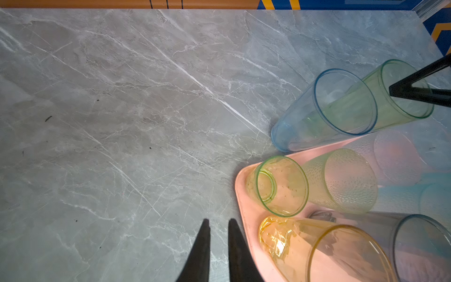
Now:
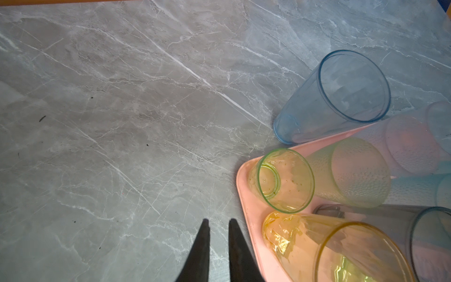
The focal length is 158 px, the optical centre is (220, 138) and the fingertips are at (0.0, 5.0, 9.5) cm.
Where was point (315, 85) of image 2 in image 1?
[311, 98]
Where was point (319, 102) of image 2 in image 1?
[314, 114]
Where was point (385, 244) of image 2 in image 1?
[371, 246]
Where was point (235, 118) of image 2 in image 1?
[234, 125]
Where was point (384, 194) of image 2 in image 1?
[371, 202]
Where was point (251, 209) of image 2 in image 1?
[248, 213]
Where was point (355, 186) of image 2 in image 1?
[346, 193]
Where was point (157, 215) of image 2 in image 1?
[157, 216]
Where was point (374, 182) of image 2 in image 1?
[363, 190]
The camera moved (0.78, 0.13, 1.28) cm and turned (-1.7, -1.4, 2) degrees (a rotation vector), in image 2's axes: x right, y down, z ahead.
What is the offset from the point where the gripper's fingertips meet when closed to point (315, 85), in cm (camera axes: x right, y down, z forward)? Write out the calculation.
Match in image 1: (311, 98)
Lens distortion: small
Without the rotation = (311, 98) rotated by (1.7, 1.4, -2) degrees = (315, 89)
Parallax in y = 89 - 85 = 4 px, too small to triangulate
Estimated depth ≈ 16.6 cm
Right of the camera ≈ 9.9 cm
Down from the camera ≈ -5.2 cm
Offset = (right, down, depth) - fingertips = (9.9, -5.2, 16.6) - (0.0, 5.0, 9.5) = (9.9, -10.2, 7.1) cm
Between the fingers? no
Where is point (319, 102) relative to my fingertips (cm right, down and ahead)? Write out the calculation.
Match in image 1: (314, 114)
Lens distortion: small
Without the rotation = (314, 114) rotated by (1.7, 1.4, -2) degrees = (319, 105)
Parallax in y = 105 - 102 = 3 px, too small to triangulate
Estimated depth ≈ 16.5 cm
Right of the camera ≈ 10.3 cm
Down from the camera ≈ -3.5 cm
Offset = (right, down, depth) - fingertips = (10.3, -3.5, 16.5) - (0.0, 5.0, 9.5) = (10.3, -8.5, 7.0) cm
Between the fingers? no
